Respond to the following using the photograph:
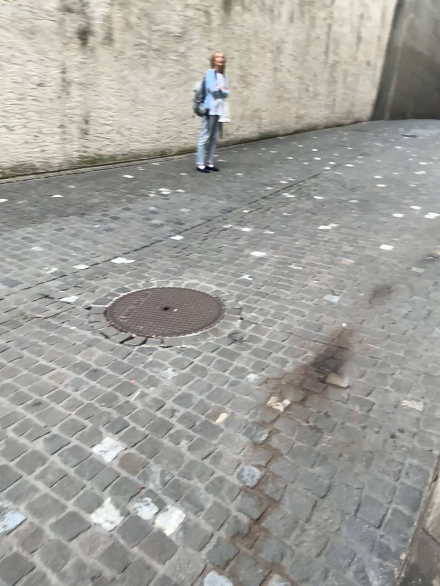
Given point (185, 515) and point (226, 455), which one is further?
point (226, 455)

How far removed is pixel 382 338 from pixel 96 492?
1776mm

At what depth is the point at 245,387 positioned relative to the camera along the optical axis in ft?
7.57

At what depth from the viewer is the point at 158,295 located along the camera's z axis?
319 cm

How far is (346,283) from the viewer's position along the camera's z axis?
3463mm

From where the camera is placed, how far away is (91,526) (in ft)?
5.06

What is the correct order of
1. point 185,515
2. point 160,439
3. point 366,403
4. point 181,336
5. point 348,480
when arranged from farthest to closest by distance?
point 181,336 > point 366,403 > point 160,439 > point 348,480 > point 185,515

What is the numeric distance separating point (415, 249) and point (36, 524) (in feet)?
12.0

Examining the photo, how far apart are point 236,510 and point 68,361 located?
1171 millimetres

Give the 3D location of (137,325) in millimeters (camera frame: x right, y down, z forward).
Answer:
(-471, 222, 2805)

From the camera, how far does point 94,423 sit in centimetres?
199

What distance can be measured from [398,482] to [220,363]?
100 centimetres

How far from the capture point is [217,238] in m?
4.39

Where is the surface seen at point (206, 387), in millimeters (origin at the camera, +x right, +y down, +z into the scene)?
(-61, 473, 2291)

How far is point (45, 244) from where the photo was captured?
3.97 meters

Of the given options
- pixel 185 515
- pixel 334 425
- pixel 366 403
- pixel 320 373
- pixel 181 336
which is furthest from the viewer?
pixel 181 336

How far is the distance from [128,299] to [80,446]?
4.40ft

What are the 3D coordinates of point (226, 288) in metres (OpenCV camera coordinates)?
(0.05, 0.01, 3.35)

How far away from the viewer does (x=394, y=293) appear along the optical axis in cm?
333

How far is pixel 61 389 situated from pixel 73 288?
46.8 inches

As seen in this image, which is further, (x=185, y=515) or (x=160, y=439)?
(x=160, y=439)

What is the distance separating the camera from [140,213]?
4949mm

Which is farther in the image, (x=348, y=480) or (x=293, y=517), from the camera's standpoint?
(x=348, y=480)
